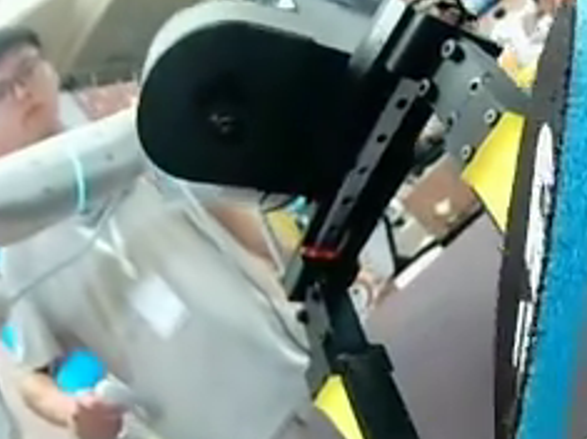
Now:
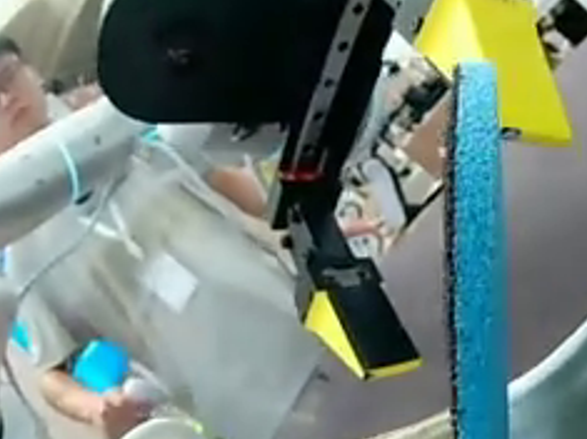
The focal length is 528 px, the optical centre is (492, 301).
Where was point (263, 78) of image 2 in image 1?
[300, 157]
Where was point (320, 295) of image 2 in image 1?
[334, 378]
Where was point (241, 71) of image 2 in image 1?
[279, 147]
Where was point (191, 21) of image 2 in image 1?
[237, 91]
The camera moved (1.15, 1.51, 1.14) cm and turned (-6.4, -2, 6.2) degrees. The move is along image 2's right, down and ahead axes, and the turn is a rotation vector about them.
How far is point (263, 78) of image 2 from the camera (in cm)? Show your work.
Match in image 1: (300, 157)
Lens distortion: too large to triangulate
Depth by eye ~ 16.7 cm
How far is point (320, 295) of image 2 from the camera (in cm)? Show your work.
Match in image 1: (334, 378)
Lens distortion: too large to triangulate
Depth by eye ~ 16.6 cm
